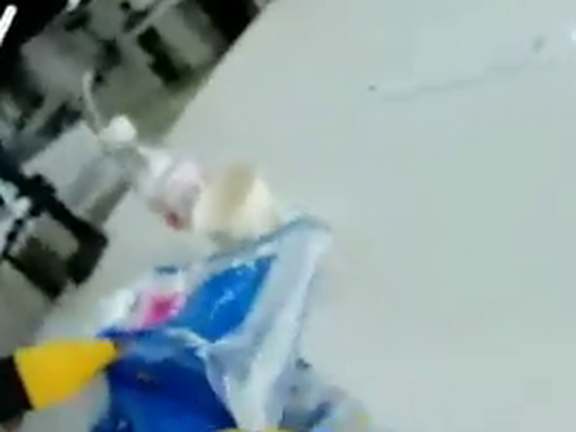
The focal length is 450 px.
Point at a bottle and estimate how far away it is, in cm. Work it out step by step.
Pixel: (165, 180)
Opposite edges: (109, 122), (193, 205)
Size in the image = sqrt((193 - 109)^2 + (205 - 122)^2) = 118 px
Actual size ≈ 10.3 cm
Depth = focal length * actual size / size in the image = 450 * 10.3 / 118 = 39.3 cm
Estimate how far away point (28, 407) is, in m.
0.162
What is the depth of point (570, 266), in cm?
20.7
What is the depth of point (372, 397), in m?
0.251
